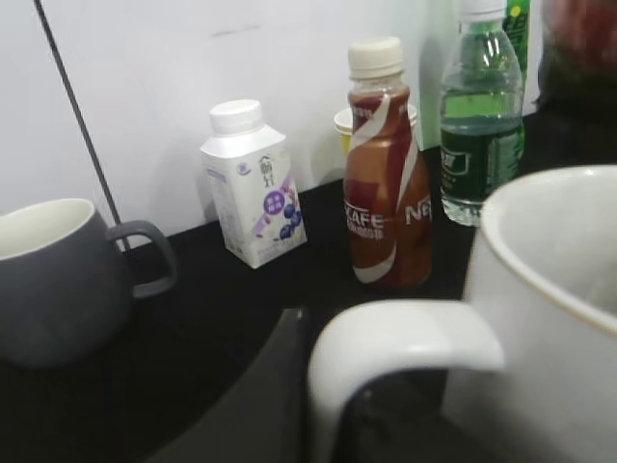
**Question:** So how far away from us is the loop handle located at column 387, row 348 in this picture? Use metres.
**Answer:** 0.072 m.

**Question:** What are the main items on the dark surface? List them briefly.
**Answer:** Grey mug, white mug, white carton, brown drink bottle, green bottle.

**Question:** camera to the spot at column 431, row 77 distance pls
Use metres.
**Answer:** 0.531 m.

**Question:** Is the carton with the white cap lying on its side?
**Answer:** No, it's upright.

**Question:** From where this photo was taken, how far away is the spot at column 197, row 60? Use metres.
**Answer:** 0.413 m.

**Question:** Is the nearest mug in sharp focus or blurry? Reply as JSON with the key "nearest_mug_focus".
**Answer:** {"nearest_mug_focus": "blurry"}

